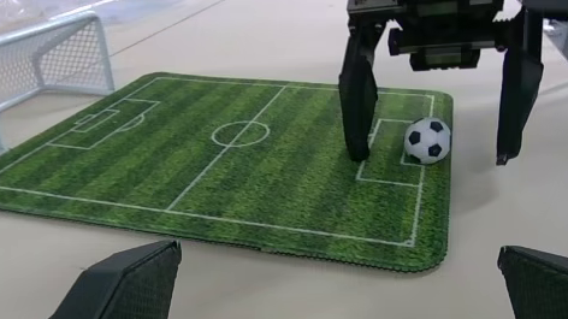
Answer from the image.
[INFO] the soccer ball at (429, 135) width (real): 0.022 meters
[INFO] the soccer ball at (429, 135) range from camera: 0.226 meters
